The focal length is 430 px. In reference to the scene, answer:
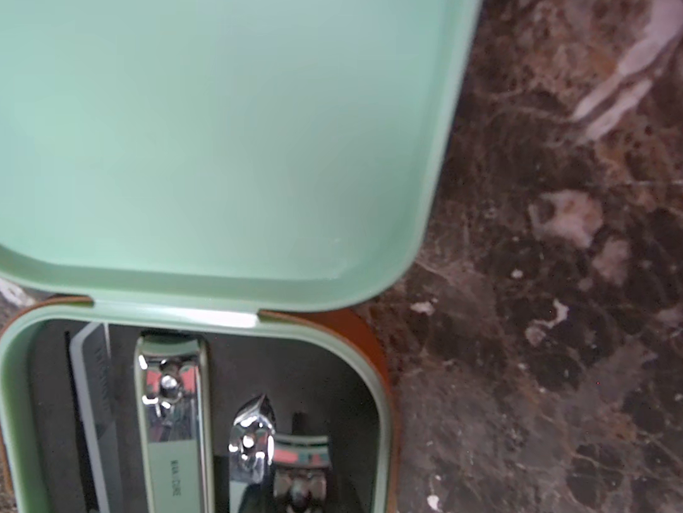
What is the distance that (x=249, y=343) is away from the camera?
0.105 meters

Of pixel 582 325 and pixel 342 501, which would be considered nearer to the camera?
pixel 342 501

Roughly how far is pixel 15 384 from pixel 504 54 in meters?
0.147

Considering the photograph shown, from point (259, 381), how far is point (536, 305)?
0.074 metres

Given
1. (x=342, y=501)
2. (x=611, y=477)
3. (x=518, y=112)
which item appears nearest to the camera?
(x=342, y=501)

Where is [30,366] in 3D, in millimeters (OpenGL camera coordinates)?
(-86, -28, -107)

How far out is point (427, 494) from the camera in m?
0.131

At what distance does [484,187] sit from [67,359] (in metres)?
0.116

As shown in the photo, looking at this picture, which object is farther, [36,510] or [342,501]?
[36,510]

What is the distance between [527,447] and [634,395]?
3.0cm

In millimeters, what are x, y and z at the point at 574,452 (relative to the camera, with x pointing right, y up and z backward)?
(64, -51, -126)

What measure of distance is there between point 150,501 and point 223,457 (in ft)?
0.088

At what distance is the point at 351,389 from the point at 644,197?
81 mm

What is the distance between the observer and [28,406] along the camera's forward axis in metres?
0.110

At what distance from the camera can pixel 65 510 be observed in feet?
0.395

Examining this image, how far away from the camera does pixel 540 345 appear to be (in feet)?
0.389

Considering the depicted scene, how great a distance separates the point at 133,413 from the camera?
10.9cm

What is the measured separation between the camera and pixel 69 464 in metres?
0.116

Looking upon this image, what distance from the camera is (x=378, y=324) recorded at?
0.118 m

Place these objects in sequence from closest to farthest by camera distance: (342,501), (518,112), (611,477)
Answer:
(342,501) → (518,112) → (611,477)

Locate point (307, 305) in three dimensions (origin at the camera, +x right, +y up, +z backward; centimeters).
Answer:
(-0.8, -1.0, -9.4)

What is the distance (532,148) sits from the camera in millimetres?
106

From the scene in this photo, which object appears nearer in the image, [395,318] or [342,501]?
[342,501]
